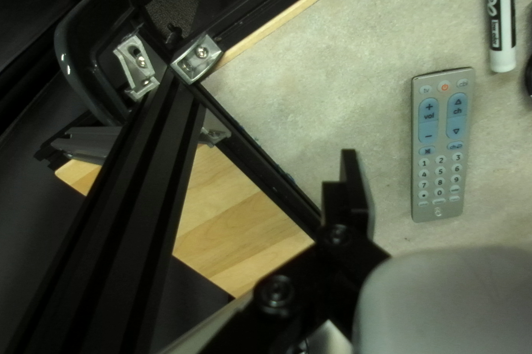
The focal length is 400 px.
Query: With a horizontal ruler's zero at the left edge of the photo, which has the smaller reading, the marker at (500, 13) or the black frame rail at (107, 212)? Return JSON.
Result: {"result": "the black frame rail"}
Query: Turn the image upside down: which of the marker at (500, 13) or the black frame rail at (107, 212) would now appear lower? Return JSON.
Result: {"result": "the marker"}
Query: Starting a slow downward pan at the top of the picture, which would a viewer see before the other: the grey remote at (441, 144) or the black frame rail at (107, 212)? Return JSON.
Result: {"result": "the grey remote"}
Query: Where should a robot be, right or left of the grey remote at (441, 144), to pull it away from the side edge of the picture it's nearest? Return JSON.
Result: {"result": "left"}
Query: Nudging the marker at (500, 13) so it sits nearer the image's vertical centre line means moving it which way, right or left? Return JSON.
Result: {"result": "left"}
